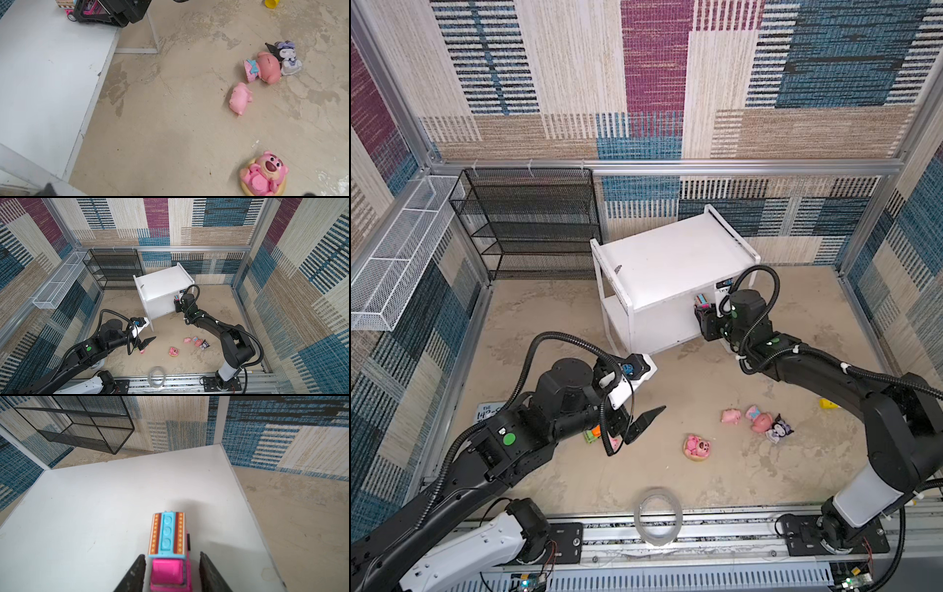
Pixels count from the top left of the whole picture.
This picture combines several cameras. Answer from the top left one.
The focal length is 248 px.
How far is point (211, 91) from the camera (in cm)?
43.4
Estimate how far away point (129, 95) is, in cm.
45.5
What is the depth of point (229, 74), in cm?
45.0
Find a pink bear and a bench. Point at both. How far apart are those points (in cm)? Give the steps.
Pink bear: pixel (264, 177), depth ≈ 31.7 cm
Bench: pixel (36, 66), depth ≈ 30.3 cm
Gap across the image ≈ 31.3 cm
Depth gap = 31.7 - 30.3 = 1.4 cm
Distance = √(gap across the image² + depth gap²) = √(31.3² + 1.4²) = 31.3 cm
